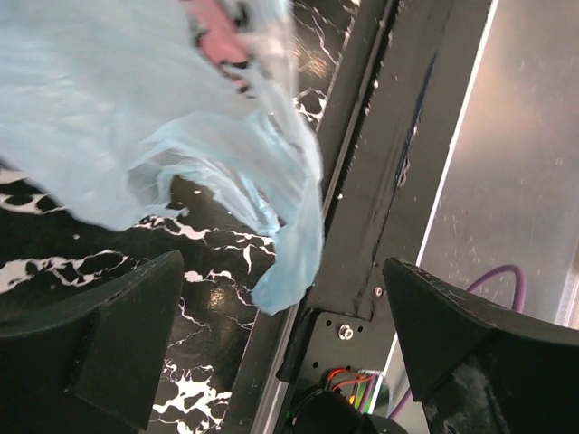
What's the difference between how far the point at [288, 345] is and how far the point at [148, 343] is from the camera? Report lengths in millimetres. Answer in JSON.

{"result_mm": 202}

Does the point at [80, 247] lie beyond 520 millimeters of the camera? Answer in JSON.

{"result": false}

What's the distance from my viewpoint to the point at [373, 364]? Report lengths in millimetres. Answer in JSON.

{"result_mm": 363}

